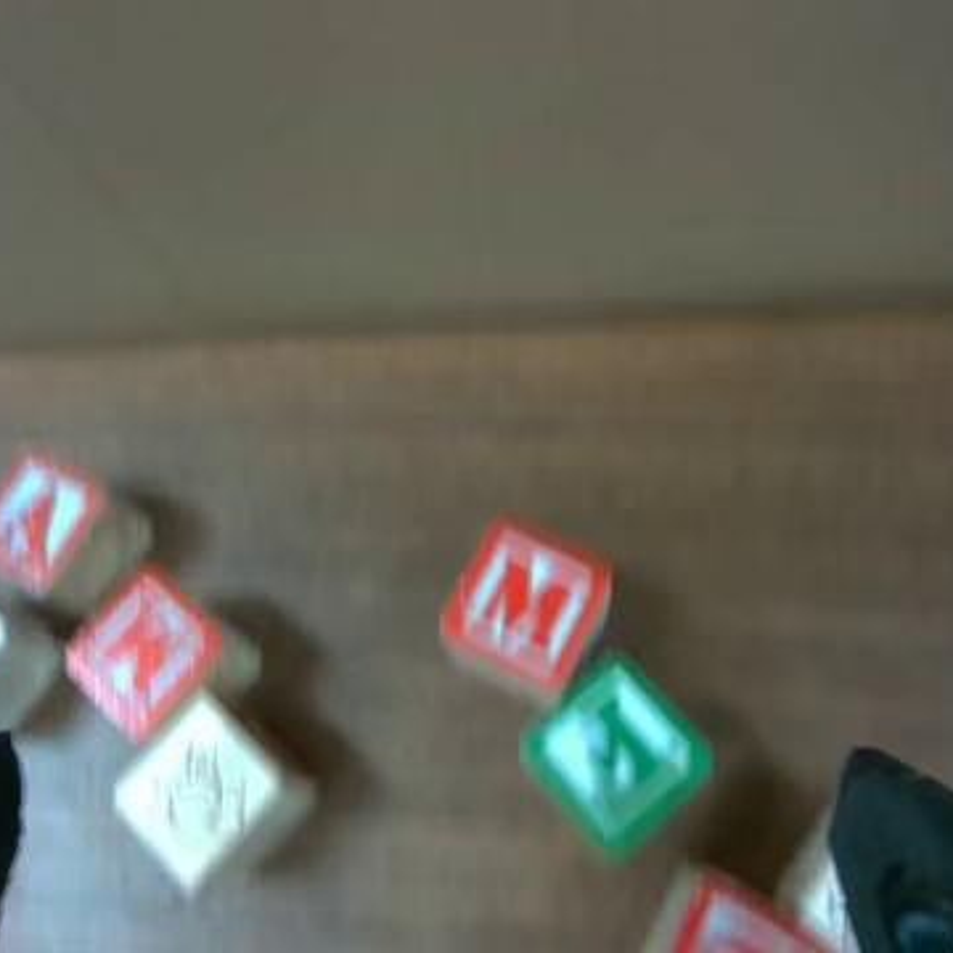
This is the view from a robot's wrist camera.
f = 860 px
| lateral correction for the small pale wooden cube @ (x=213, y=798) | 4.7cm to the left. |
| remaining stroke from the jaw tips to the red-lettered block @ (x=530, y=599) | 9.3cm. |
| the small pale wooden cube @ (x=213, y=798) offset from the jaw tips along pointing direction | 7.0cm. |
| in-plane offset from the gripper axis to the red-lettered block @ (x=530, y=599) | 2.3cm to the right, then 3.5cm down. |
